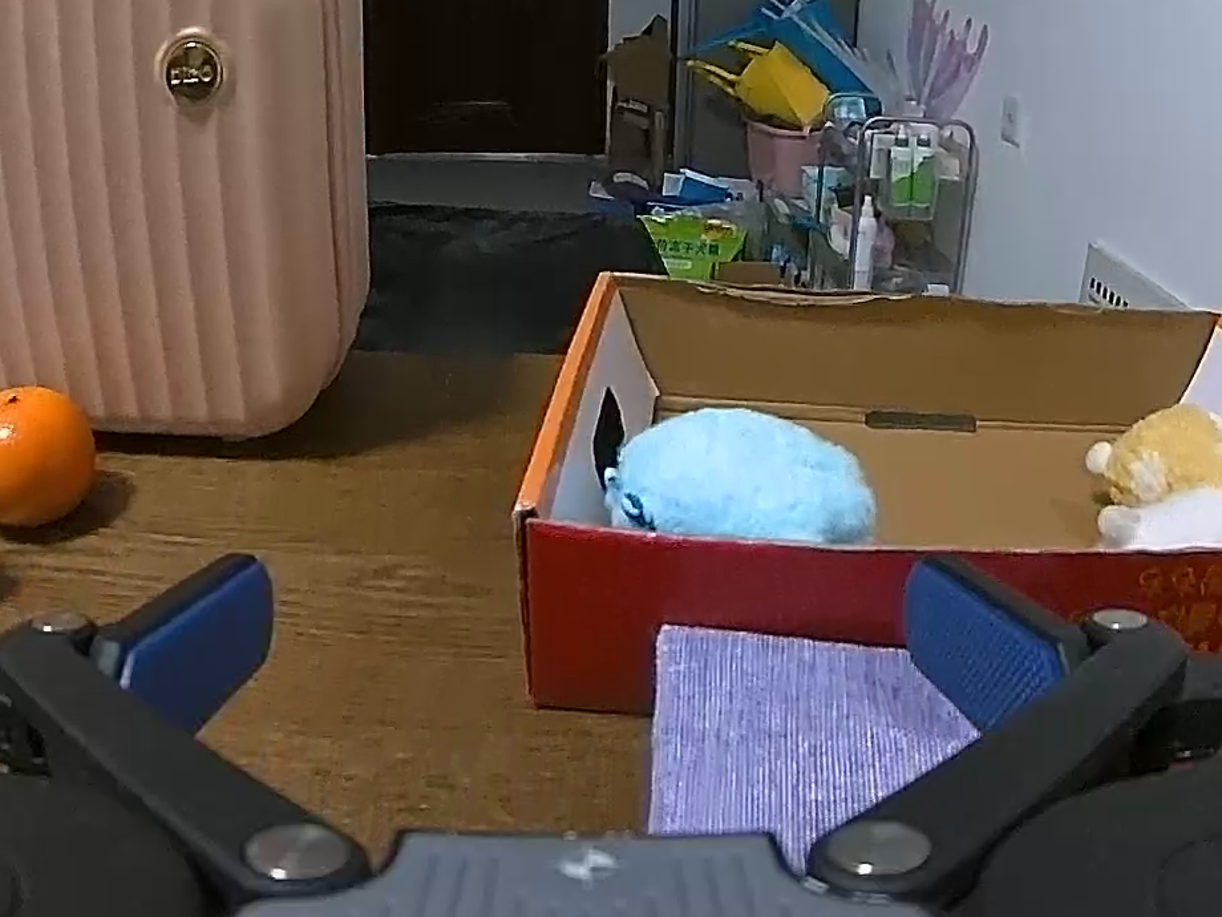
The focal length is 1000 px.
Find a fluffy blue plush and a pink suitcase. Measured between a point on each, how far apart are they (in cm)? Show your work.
Fluffy blue plush: pixel (704, 472), depth ≈ 30.2 cm
Pink suitcase: pixel (77, 160), depth ≈ 38.2 cm
Difference in the image plane ≈ 27.9 cm
Depth difference = 38.2 − 30.2 = 8.0 cm
Straight-line distance = √(difference in the image plane² + depth difference²) = √(27.9² + 8.0²) = 29.0 cm
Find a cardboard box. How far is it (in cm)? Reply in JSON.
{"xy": [970, 412], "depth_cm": 47.9}
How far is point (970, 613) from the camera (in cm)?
11.8
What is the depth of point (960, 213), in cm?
195.0
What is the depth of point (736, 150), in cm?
295.3
